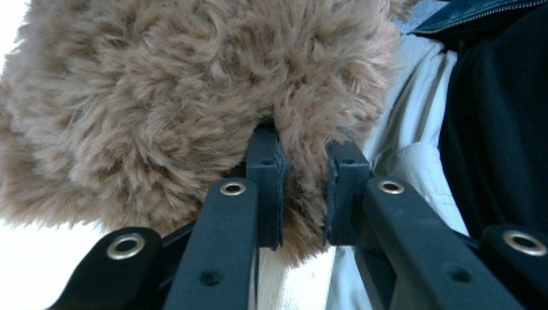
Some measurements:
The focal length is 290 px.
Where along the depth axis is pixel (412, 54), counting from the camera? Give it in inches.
Estimated at 12.1in.
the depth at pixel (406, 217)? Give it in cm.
Around 6.4cm.
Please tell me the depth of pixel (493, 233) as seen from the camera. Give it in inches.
Roughly 2.4in from the viewpoint.
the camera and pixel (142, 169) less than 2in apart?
no
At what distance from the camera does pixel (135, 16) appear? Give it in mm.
94mm.
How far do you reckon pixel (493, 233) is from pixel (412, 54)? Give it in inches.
Approximately 11.6in.
